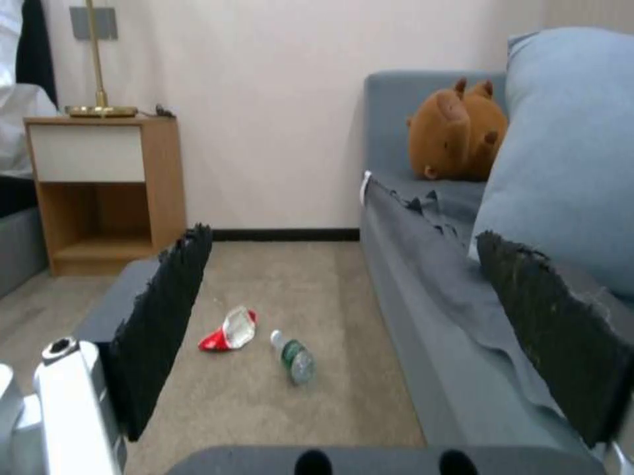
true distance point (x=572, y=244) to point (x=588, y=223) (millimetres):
25
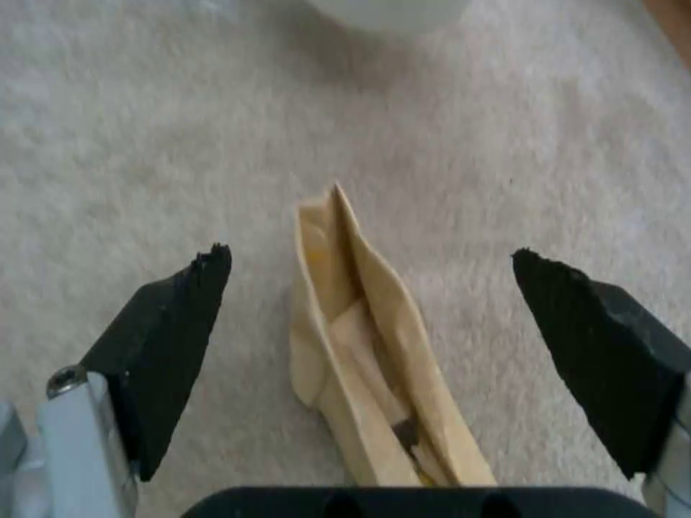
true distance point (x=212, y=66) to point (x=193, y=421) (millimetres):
199
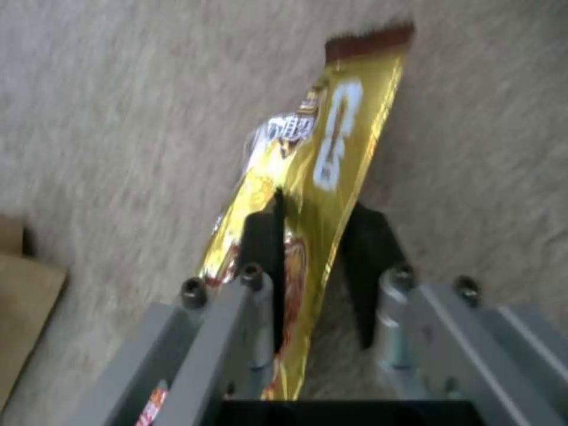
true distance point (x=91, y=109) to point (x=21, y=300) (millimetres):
90
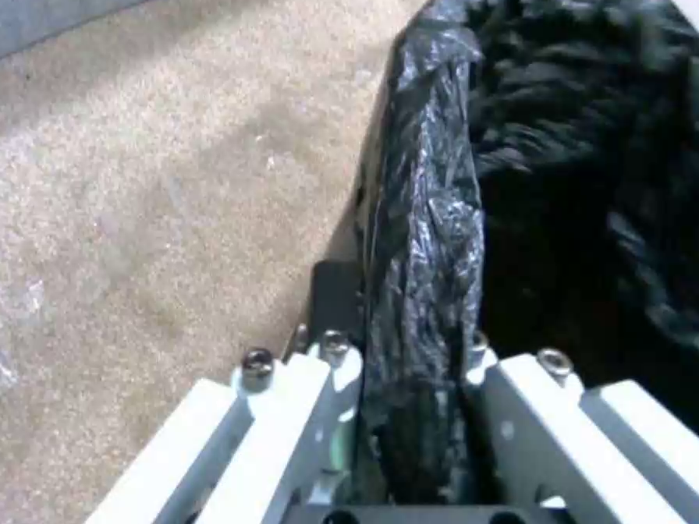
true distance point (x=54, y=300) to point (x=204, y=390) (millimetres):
280
